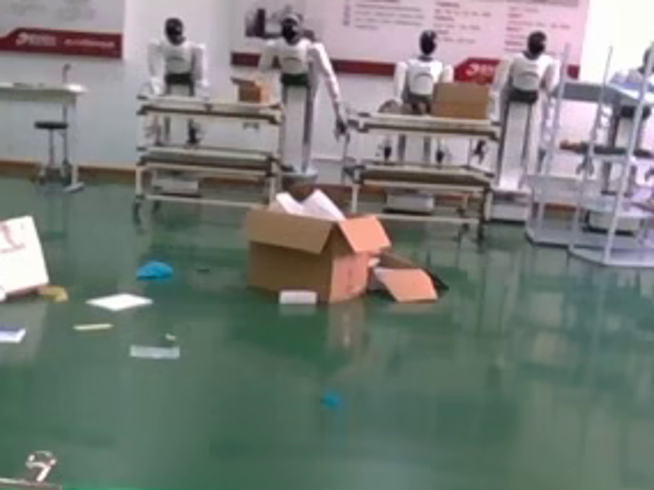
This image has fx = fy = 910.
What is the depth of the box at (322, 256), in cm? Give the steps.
Physical size ≈ 58.5 cm
Endpoints: (249, 250), (368, 261)
Size in pixels = √((368 - 249)² + (261 - 250)²) = 120 px
Depth = focal length · physical size / size in pixels = 910 · 58.5 / 120 = 443.6 cm
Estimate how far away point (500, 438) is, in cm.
302.9
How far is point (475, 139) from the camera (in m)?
5.477
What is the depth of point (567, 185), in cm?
554.4
